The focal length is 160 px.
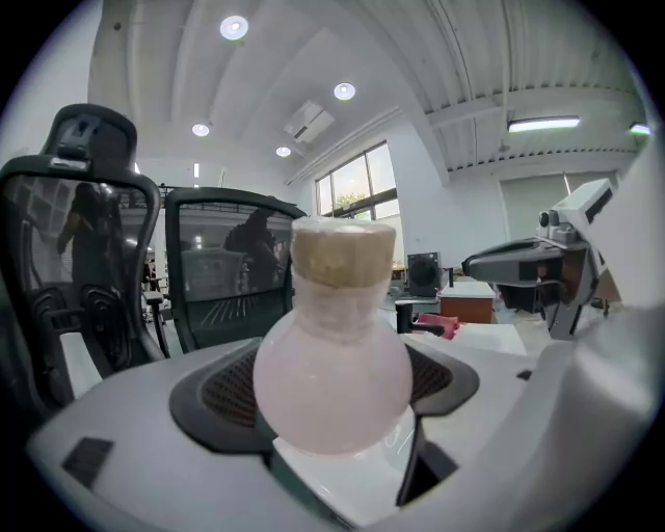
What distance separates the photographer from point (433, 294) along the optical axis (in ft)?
8.524

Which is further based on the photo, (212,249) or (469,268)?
(212,249)

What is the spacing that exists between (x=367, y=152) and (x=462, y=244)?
4039mm

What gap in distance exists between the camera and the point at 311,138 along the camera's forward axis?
4.547 metres

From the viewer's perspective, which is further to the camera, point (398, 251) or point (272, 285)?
point (398, 251)

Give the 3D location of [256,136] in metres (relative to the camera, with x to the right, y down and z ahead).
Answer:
(-2.633, -4.468, 4.317)

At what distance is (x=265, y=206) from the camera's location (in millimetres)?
460

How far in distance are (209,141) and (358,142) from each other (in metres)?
4.989

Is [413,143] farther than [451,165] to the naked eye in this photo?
Yes

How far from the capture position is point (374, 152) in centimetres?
428.0

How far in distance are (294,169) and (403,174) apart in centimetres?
477.1

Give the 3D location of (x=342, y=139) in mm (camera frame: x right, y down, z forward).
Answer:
(376, -3926, 4215)

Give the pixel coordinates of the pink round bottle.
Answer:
[334,357]

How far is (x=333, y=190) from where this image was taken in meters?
5.730

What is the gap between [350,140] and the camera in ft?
13.858

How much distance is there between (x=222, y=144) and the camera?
3.968 metres

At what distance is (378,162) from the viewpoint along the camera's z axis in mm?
4242

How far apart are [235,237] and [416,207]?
4046 millimetres
